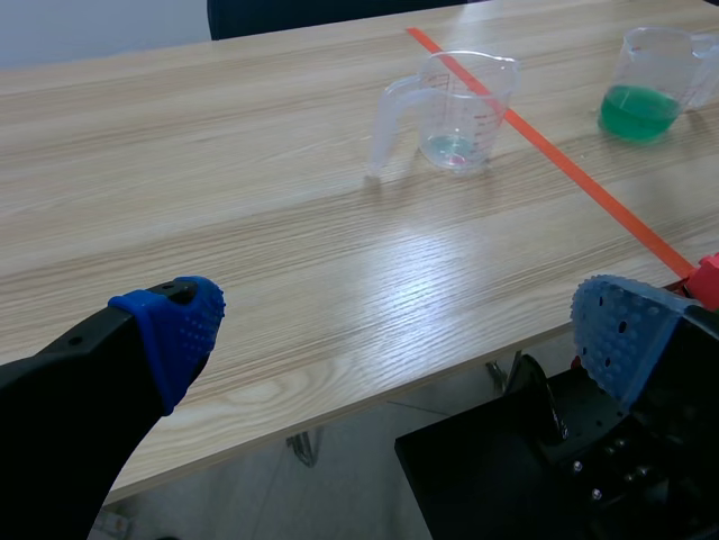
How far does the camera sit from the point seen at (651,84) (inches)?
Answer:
17.3 in
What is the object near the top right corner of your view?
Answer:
It is a clear plastic measuring cup with green liquid in it.
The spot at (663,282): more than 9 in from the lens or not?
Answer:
yes
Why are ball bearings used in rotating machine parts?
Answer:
They reduce friction by letting the parts roll instead of slide against each other.
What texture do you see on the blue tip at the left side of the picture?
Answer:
It is covered with small raised bumps.
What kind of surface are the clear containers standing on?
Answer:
A light wood-grain tabletop
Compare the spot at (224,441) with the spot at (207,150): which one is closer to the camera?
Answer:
the spot at (224,441)
